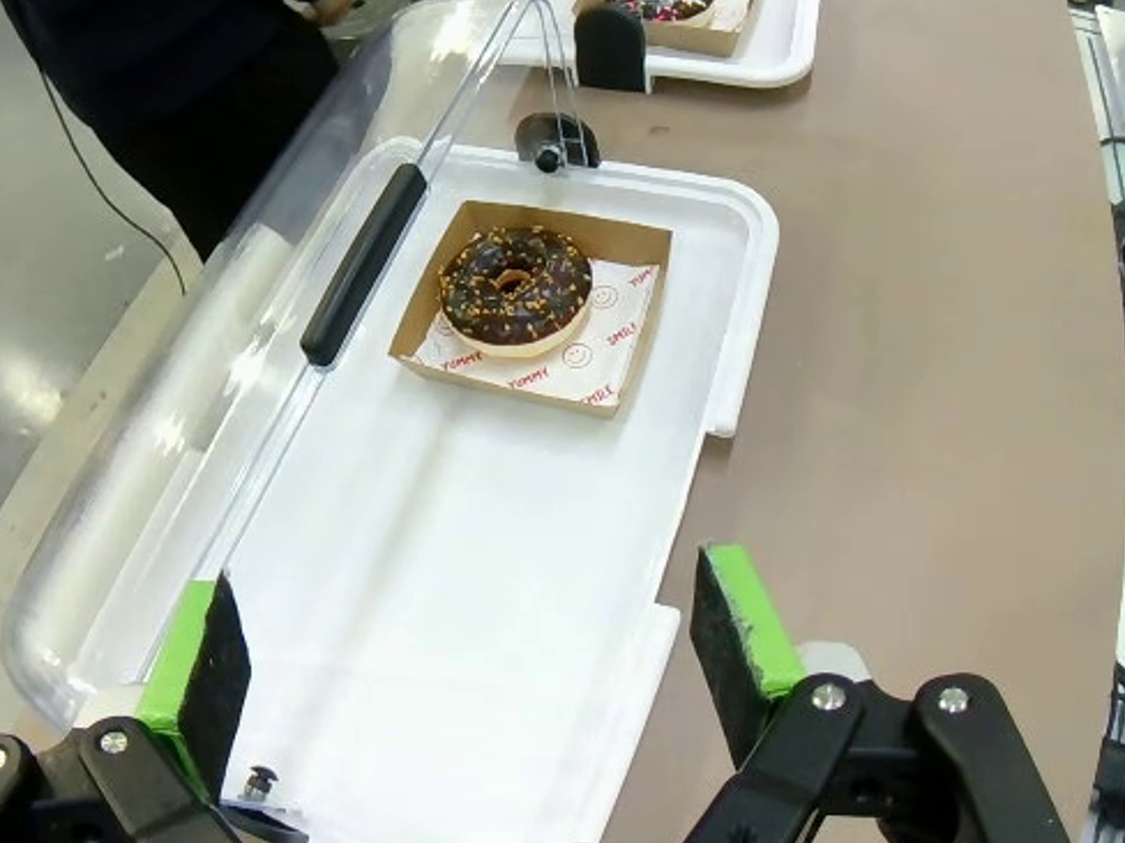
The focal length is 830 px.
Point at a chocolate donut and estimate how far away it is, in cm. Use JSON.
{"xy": [517, 291], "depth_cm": 49.1}
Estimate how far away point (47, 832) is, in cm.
8.3
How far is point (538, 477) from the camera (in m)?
0.45
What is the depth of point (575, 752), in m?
0.36
